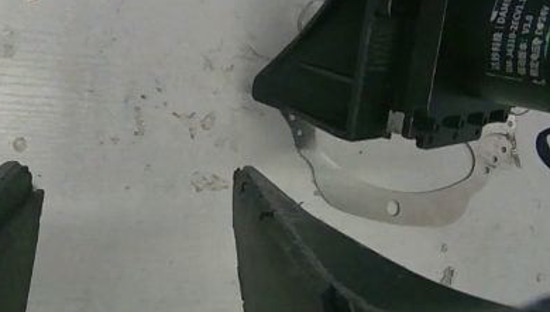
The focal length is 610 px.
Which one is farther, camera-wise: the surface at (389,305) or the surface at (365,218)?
the surface at (365,218)
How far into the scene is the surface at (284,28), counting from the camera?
352 mm
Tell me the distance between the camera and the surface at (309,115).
292 mm
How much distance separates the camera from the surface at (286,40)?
353 mm
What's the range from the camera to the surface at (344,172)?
369 mm
